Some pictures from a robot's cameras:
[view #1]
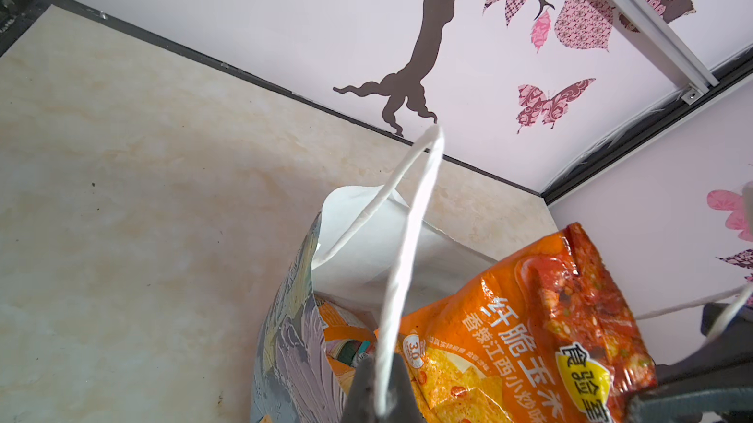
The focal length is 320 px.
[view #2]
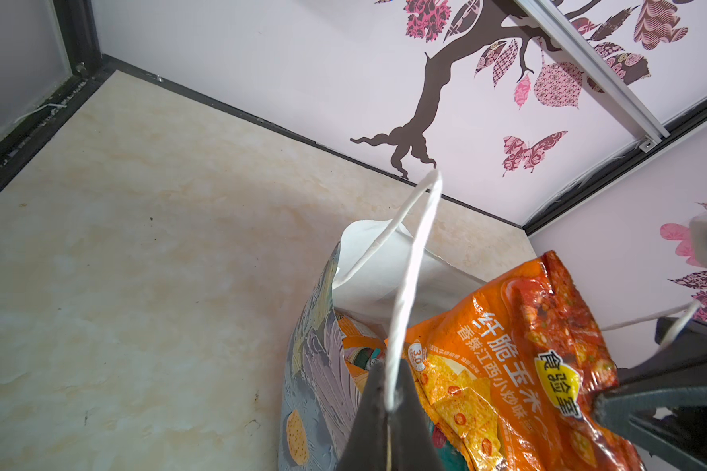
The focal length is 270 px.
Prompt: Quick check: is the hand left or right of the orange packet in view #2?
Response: left

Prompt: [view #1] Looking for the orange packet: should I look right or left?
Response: right

